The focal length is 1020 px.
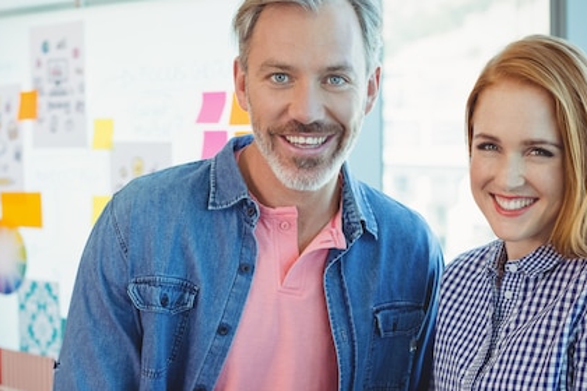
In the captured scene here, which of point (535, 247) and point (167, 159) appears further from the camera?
point (167, 159)

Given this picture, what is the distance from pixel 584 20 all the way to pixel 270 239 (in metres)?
0.97

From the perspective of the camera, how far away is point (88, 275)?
1.81 metres

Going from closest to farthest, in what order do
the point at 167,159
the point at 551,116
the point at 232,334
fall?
the point at 551,116 → the point at 232,334 → the point at 167,159

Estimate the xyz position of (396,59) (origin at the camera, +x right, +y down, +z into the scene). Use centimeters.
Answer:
(33, -44, 335)

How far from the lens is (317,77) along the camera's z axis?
1763 millimetres

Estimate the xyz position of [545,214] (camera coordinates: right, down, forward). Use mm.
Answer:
(379, 29, 1545)

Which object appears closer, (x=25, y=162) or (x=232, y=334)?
(x=232, y=334)

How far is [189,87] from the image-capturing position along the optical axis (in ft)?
9.34

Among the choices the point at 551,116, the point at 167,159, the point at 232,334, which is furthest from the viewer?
the point at 167,159

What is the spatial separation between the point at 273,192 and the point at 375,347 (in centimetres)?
34

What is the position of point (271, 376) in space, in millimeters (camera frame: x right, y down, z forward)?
(-38, 319, 1791)

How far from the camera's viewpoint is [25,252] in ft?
10.7

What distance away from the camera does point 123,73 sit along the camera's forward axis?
3005mm

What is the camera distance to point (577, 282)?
4.82 ft

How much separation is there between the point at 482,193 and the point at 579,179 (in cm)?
17

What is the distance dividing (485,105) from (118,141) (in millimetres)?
1638

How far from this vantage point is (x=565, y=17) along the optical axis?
7.59ft

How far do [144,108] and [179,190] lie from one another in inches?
45.2

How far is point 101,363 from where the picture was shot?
5.83 ft

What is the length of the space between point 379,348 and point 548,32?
3.17 feet

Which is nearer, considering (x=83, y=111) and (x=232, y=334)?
(x=232, y=334)

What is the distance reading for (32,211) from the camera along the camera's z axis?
323 cm
